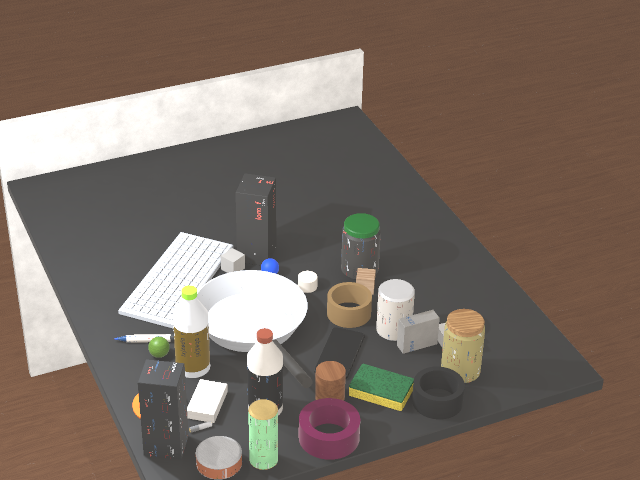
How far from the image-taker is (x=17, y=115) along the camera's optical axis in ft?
15.434

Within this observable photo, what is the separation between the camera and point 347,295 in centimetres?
290.8

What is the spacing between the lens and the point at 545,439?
347.7 centimetres

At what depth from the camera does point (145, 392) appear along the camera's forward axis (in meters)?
2.447

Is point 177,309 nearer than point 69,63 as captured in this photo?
Yes

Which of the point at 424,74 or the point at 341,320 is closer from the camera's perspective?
the point at 341,320

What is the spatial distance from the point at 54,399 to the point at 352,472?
0.812m

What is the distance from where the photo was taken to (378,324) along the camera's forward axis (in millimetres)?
2819

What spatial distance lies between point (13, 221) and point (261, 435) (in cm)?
115.7

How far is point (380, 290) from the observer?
9.115ft

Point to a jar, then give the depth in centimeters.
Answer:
[360,244], 291.8 centimeters

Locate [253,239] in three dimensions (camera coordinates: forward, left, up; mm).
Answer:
(2980, 145, 1)

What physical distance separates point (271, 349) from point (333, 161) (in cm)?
91.3

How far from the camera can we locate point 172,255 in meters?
3.015

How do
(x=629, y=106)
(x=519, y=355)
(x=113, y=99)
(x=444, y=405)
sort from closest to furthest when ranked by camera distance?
(x=444, y=405) < (x=519, y=355) < (x=113, y=99) < (x=629, y=106)

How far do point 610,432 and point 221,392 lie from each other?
127.8cm

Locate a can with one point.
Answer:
[218,457]

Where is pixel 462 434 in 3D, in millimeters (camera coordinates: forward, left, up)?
(3487, -363, -496)

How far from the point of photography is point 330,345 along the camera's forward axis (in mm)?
2793
